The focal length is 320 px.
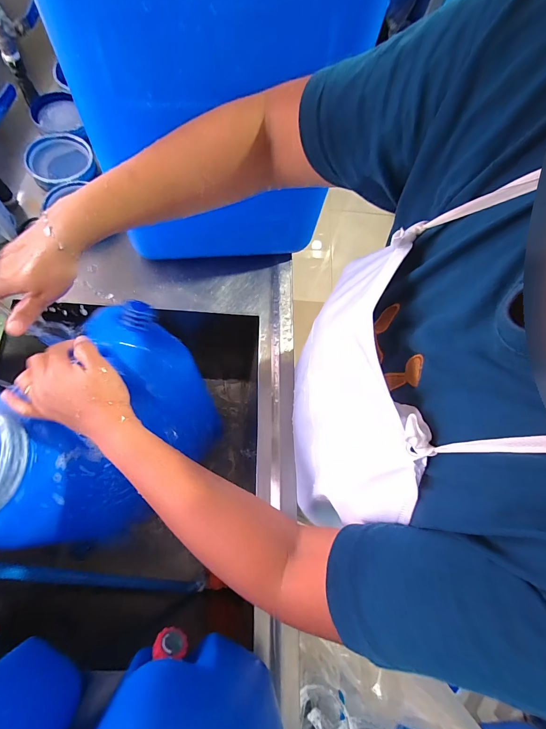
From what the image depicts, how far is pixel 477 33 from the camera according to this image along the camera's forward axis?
19.7 centimetres

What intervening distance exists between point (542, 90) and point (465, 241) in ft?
0.224

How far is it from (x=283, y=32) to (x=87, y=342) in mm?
343

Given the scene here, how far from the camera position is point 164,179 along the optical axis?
1.001 ft

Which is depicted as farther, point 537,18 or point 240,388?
point 240,388

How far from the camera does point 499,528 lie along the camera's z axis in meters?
0.162

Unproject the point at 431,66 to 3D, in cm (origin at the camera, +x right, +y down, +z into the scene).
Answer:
(8.9, -17.3, 21.6)

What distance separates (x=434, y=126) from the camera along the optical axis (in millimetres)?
226

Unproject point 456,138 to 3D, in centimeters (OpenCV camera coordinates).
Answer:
(10.7, -13.3, 21.8)

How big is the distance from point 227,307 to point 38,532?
425 mm

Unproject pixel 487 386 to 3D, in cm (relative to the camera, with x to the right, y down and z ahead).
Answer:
(11.1, 1.4, 18.2)

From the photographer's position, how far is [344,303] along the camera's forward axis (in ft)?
0.969

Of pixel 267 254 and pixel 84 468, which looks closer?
pixel 84 468

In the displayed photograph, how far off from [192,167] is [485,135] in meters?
0.229

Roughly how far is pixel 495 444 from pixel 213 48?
0.400m

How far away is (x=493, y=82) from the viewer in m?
0.197

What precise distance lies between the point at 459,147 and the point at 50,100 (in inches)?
31.85

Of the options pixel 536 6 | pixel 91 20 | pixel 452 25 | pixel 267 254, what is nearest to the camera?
pixel 536 6

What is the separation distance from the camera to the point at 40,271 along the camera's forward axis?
284mm

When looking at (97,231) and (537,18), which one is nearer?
(537,18)

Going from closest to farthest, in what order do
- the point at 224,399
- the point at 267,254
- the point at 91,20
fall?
1. the point at 91,20
2. the point at 267,254
3. the point at 224,399

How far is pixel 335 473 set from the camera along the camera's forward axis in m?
0.284

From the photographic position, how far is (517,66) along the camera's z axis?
0.189 m
